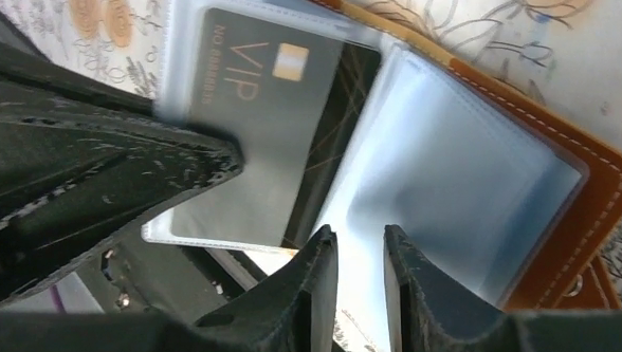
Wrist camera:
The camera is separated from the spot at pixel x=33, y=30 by 34.2 centimeters.
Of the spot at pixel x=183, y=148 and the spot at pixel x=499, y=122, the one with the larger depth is the spot at pixel x=183, y=148.
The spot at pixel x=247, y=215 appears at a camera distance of 17.3 centimeters.
